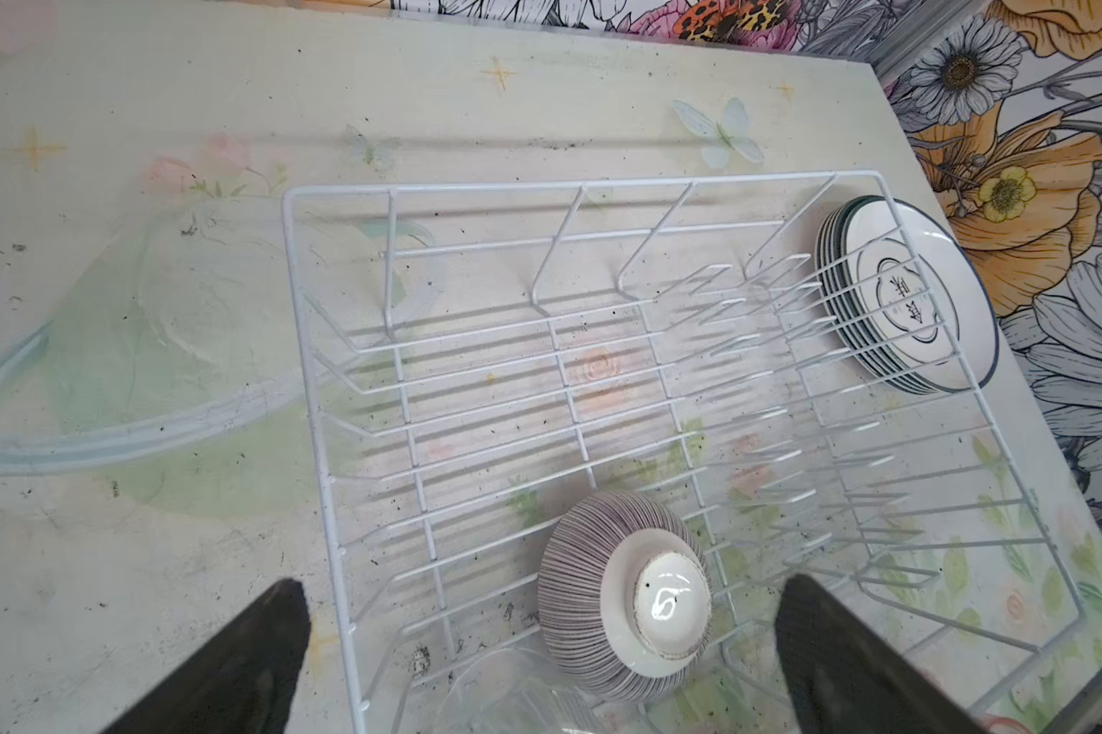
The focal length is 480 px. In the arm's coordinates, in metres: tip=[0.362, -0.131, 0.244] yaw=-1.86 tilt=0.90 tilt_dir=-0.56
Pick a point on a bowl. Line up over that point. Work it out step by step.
Bowl: pixel (623, 568)
Going straight down, the gripper lands at: (422, 567)
Error right in the picture ≈ 0.102 m
Error up in the picture ≈ 0.000 m
Picture right, in the arm's axes = (cos(yaw), sin(yaw)) = (cos(-1.86), sin(-1.86)) = (-0.285, -0.958)
Picture up, in the arm's axes = (-sin(yaw), cos(yaw)) = (0.958, -0.285)
Move = error right × picture right + error up × picture up = 0.102 × (-0.285, -0.958) + 0.000 × (0.958, -0.285) = (-0.029, -0.098) m
Target = tip + move = (0.362, -0.131) + (-0.029, -0.098) = (0.333, -0.229) m
Distance to move = √((-0.029)² + (-0.098)²) = 0.102 m
Already lined up (within 0.02 m)? 0.102 ≥ 0.02, so no
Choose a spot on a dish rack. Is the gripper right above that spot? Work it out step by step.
Dish rack: pixel (623, 350)
Going straight down, the gripper lands at: (422, 567)
Error right in the picture ≈ 0.150 m
Error up in the picture ≈ 0.149 m
Picture right, in the arm's axes = (cos(yaw), sin(yaw)) = (cos(-1.86), sin(-1.86)) = (-0.285, -0.958)
Picture up, in the arm's axes = (-sin(yaw), cos(yaw)) = (0.958, -0.285)
Move = error right × picture right + error up × picture up = 0.150 × (-0.285, -0.958) + 0.149 × (0.958, -0.285) = (0.100, -0.186) m
Target = tip + move = (0.362, -0.131) + (0.100, -0.186) = (0.462, -0.317) m
Distance to move = √(0.100² + (-0.186)²) = 0.211 m
Lined up (within 0.02 m)? 0.211 ≥ 0.02, so no
